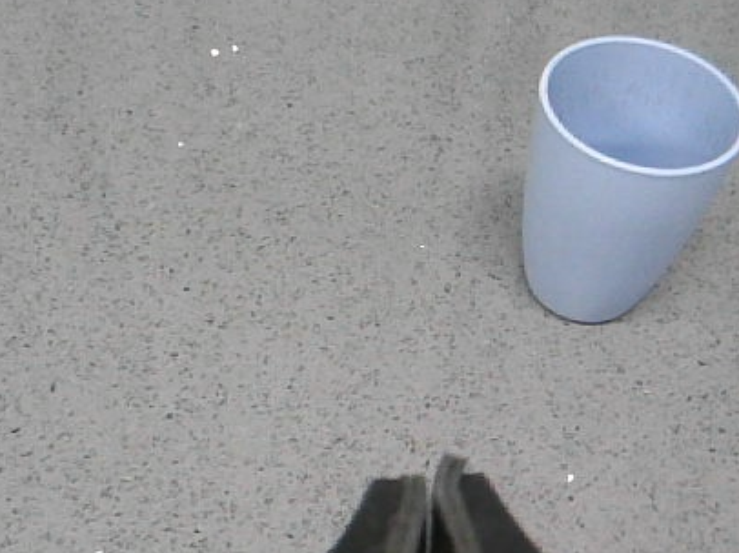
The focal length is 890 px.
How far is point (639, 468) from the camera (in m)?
0.360
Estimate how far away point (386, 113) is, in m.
0.476
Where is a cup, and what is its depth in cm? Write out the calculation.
Position in the image: (641, 126)
Edges: (534, 294), (678, 49)
Size in pixels = sqrt((678 - 534)**2 + (294 - 49)**2) = 284 px
Real size ~ 11.7 cm
Depth = focal length * real size / size in pixels = 890 * 11.7 / 284 = 36.7 cm
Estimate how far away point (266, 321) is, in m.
0.389
